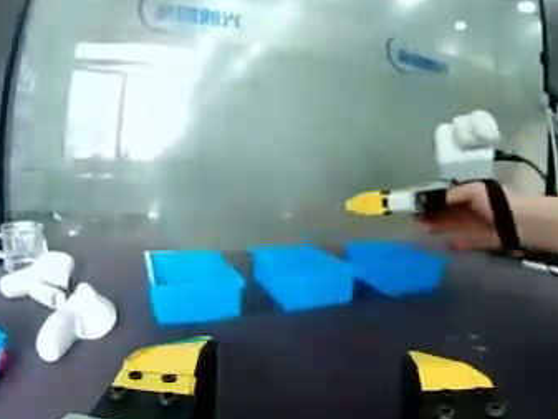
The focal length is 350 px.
Of the pair the point at (141, 38) and the point at (328, 403), the one farther out is the point at (141, 38).
Of the pair the point at (35, 30) and the point at (414, 363), the one farther out is the point at (35, 30).
Of the pair the point at (355, 398) and the point at (265, 12), the one farther out is the point at (265, 12).
The distance between the camera and the point at (547, 234) comes out to 26.8 centimeters.
